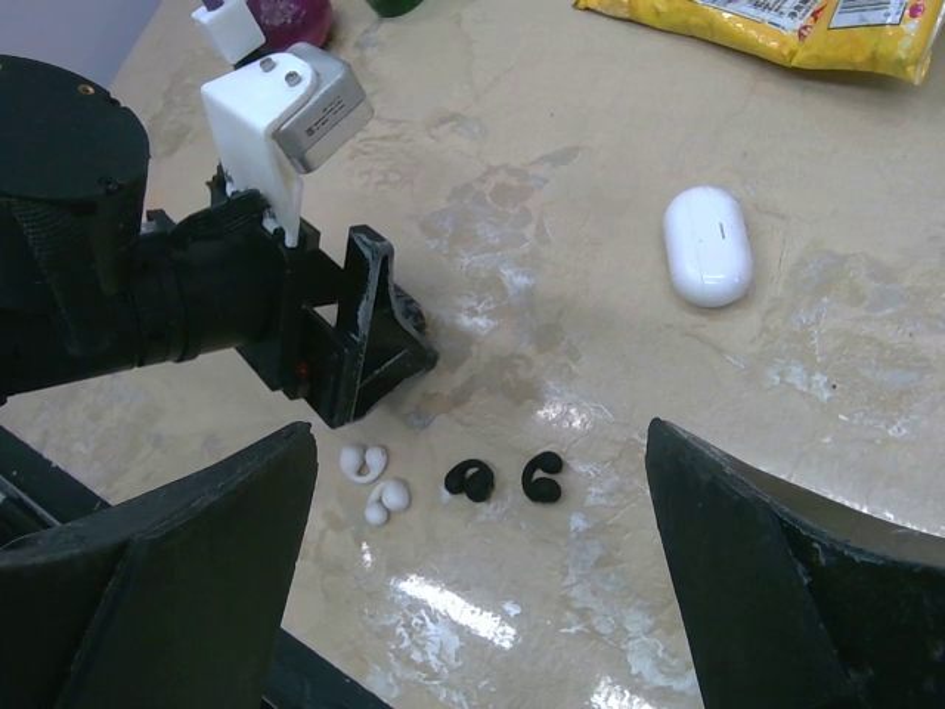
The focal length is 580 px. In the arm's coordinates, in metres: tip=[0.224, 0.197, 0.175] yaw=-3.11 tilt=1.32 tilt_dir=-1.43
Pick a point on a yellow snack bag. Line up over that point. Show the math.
Yellow snack bag: at (858, 36)
Where the gripper would land: (609, 524)
Error right in the picture ≈ 0.152 m
Error up in the picture ≈ 0.214 m
Picture right, in the arm's axes = (cos(yaw), sin(yaw)) = (cos(-3.11), sin(-3.11)) = (-1.000, -0.032)
Picture up, in the arm's axes = (-sin(yaw), cos(yaw)) = (0.032, -1.000)
Move = error right · picture right + error up · picture up = 0.152 · (-1.000, -0.032) + 0.214 · (0.032, -1.000) = (-0.145, -0.219) m
Goal = tip + move = (0.224, 0.197) + (-0.145, -0.219) = (0.079, -0.022) m
Distance to move = √((-0.145)² + (-0.219)²) = 0.263 m
Lined up to begin with (within 0.02 m)? 0.263 ≥ 0.02, so no
